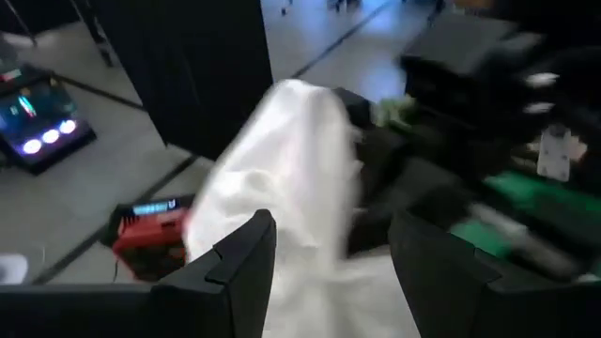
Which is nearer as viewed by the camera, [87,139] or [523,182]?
[523,182]

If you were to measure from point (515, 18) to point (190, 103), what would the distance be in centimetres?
164.5

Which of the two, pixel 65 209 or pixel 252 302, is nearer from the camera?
pixel 252 302

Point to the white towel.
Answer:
(281, 178)

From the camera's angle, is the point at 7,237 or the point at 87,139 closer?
the point at 7,237

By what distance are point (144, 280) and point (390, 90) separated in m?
2.217

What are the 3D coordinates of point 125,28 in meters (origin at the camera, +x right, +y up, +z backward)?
(-0.879, 0.707, -1.485)

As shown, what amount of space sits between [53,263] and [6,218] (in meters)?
0.591

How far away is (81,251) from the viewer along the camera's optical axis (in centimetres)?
157.0

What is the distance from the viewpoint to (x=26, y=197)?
6.282ft

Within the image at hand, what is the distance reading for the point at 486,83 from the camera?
151 mm

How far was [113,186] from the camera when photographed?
1.939 metres

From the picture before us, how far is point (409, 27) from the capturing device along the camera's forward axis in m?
3.638

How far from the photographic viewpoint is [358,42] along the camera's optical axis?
11.084 ft

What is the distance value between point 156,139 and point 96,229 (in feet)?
2.755

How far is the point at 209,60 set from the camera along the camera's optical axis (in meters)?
1.297

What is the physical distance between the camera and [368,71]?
9.331 ft

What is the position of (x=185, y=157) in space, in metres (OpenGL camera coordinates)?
(-0.822, 0.102, -2.113)
